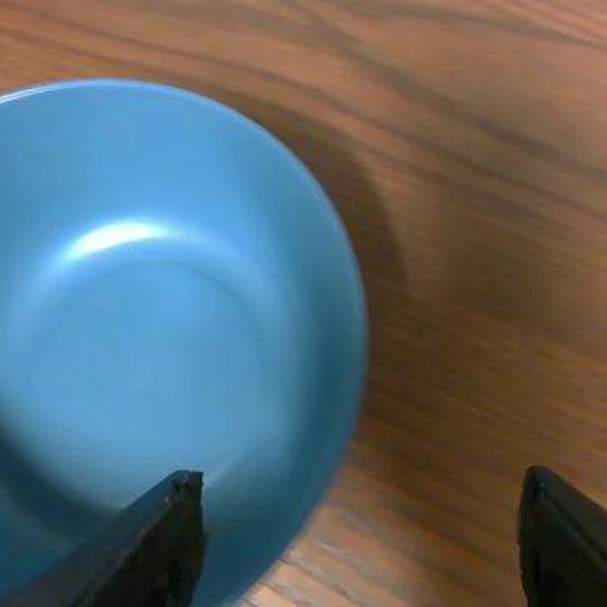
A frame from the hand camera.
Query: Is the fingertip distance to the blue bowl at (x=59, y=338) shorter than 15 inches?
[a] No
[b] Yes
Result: b
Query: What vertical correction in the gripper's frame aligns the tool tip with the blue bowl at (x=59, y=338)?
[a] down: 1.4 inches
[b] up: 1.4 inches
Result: a
